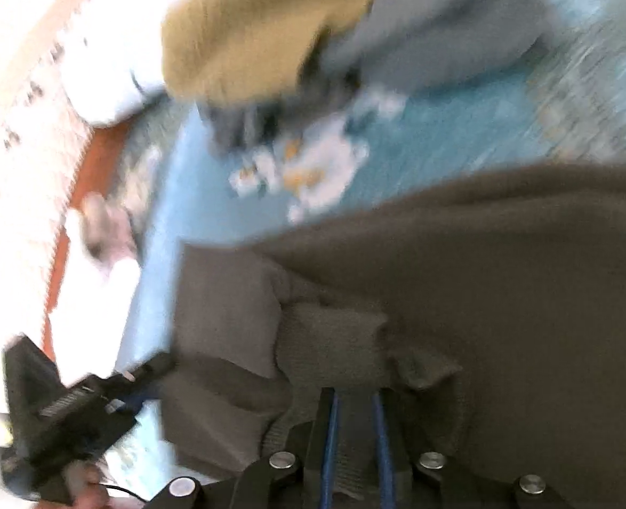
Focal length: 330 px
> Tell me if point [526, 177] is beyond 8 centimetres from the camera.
Yes
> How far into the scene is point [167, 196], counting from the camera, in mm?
463 millimetres
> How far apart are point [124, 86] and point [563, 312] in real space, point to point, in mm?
893 millimetres
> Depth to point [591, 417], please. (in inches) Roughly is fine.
3 inches
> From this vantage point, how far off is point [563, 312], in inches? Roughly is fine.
4 inches
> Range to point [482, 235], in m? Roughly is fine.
0.12 metres
